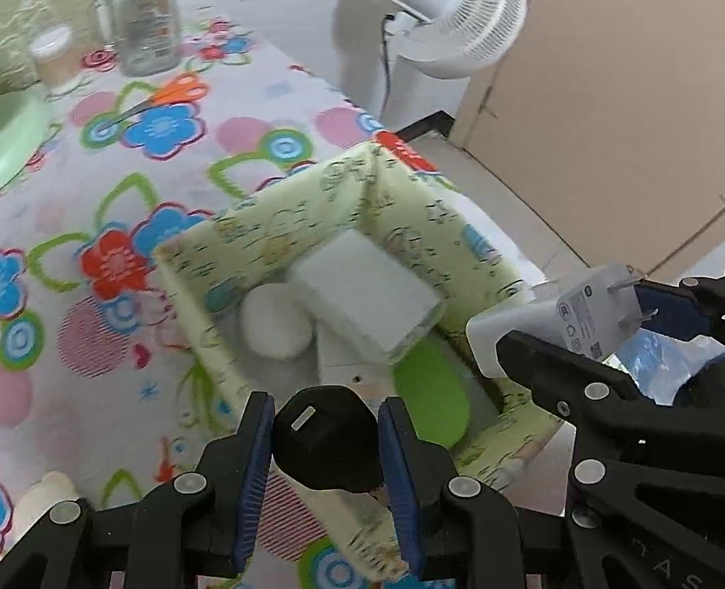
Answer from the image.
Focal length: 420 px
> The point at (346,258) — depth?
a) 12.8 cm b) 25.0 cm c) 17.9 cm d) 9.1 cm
b
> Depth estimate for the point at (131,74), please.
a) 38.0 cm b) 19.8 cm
a
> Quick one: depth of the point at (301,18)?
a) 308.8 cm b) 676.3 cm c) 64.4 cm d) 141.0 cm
c
